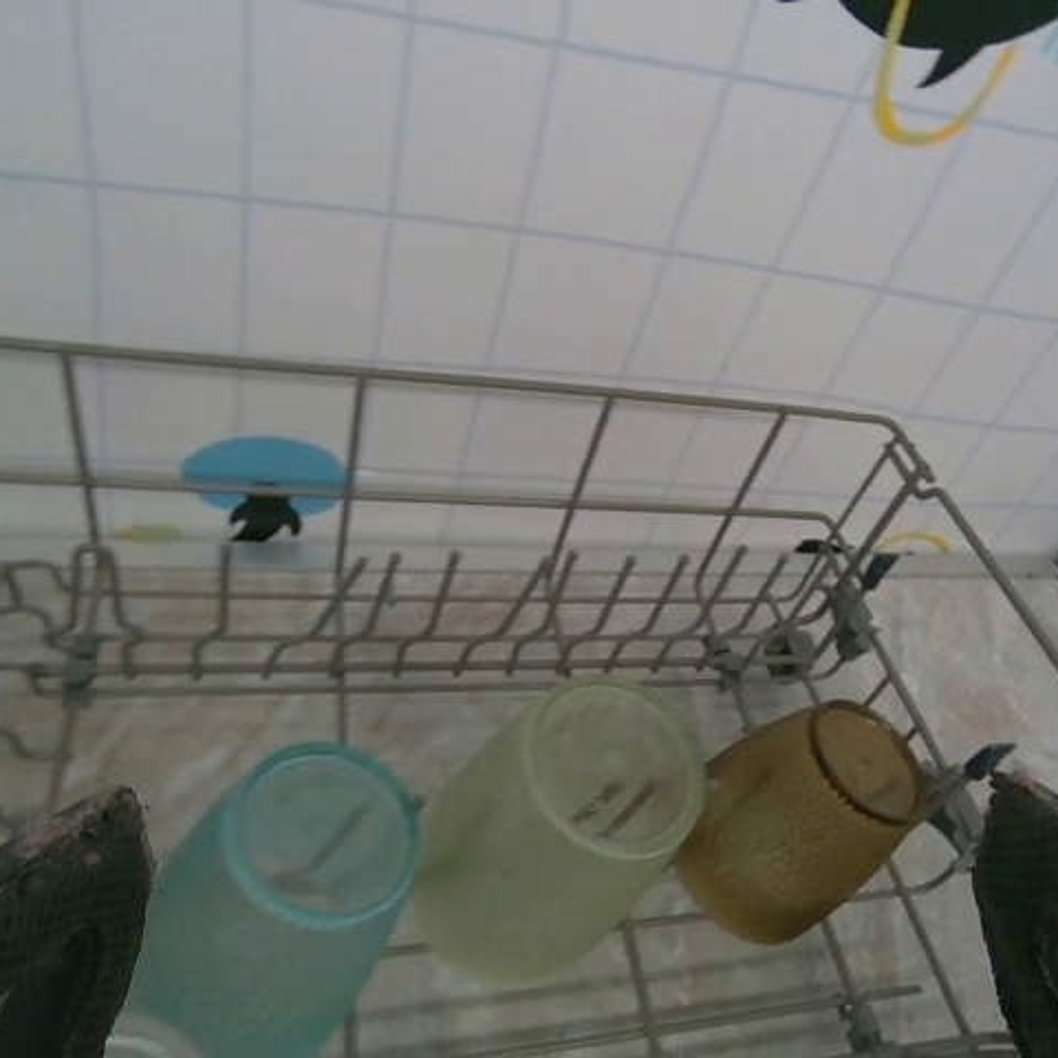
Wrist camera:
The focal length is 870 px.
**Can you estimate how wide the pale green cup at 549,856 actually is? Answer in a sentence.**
A grasp on the pale green cup at 549,856 requires a jaw opening of about 6.9 centimeters.

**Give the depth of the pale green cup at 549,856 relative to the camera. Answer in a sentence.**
Measured from the camera, the pale green cup at 549,856 is 24.9 centimeters away.

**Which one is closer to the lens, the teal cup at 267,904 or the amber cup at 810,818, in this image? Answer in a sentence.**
Looking at the teal cup at 267,904 and the amber cup at 810,818, the camera sits closer to the teal cup.

